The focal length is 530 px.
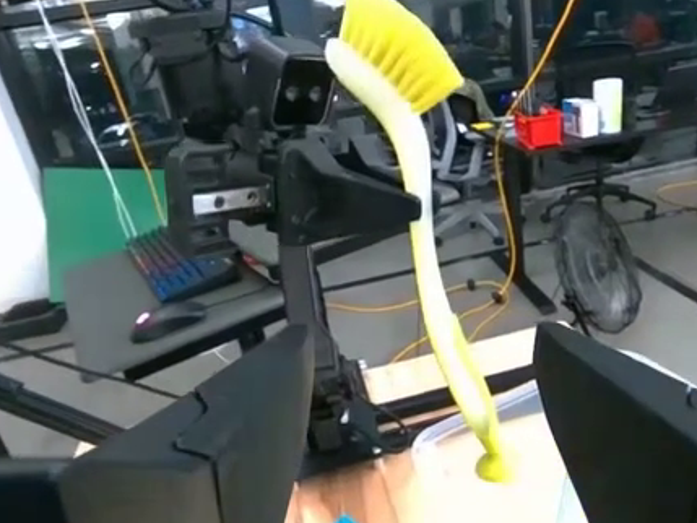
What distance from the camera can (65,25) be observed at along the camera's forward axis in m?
3.216

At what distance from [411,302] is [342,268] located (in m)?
0.669

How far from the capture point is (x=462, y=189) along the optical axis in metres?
3.376

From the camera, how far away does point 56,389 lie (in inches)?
98.75

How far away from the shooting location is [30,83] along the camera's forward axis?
10.813 ft

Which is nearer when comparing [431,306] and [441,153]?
[431,306]

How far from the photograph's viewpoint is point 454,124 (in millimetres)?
3060

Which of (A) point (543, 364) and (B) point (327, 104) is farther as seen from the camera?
(B) point (327, 104)

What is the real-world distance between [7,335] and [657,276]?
3.530 m

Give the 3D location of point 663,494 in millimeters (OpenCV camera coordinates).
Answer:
(40, 29, 64)

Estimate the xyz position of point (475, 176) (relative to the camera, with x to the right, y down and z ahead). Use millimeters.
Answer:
(734, -493, 2996)

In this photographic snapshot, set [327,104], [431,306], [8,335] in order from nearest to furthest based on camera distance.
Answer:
1. [431,306]
2. [327,104]
3. [8,335]

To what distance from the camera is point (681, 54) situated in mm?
3516

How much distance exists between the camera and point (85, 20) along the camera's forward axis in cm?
321.7

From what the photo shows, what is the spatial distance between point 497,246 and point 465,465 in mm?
2611

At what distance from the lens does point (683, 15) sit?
349.1cm

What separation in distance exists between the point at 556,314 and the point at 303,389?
2405 mm

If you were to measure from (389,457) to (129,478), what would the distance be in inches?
25.71

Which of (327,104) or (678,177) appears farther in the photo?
(678,177)

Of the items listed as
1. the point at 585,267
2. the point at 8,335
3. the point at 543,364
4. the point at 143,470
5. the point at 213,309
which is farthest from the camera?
the point at 8,335

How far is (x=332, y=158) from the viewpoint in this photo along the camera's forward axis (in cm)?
29.4

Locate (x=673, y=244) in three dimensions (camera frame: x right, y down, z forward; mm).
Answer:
(1783, -93, 2768)

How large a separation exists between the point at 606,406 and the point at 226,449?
0.177 feet
